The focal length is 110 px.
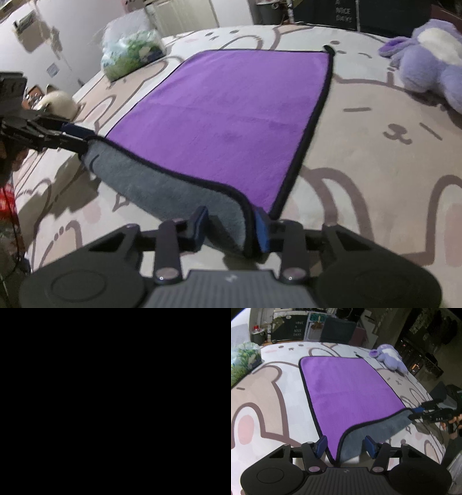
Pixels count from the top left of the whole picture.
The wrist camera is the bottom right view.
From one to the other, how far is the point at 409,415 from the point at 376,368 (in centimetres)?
26.2

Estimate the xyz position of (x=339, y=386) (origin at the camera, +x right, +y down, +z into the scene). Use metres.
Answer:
(-0.016, -0.066, 0.270)

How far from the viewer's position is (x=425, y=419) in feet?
0.790

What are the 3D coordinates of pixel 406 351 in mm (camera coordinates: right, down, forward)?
(1632, -1664, 2237)

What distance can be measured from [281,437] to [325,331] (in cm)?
110.9

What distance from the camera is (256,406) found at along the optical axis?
167mm

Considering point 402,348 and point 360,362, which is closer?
point 360,362

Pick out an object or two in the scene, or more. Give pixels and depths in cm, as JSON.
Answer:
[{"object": "plush toy", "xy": [389, 358], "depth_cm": 46.0}, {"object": "grey underside", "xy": [372, 434], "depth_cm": 19.7}, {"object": "bear-patterned desk", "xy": [267, 394], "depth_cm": 19.2}]

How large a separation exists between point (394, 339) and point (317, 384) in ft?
10.170

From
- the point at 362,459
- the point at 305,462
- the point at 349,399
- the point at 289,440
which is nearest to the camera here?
the point at 305,462

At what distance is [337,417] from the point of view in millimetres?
214

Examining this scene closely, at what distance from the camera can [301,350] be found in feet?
1.128

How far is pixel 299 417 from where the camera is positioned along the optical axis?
0.193 meters

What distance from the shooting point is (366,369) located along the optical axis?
0.386 m

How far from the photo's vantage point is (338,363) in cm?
34.4

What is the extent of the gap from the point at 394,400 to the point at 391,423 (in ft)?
0.398

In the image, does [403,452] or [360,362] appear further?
[360,362]

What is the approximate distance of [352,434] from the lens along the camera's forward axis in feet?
0.568
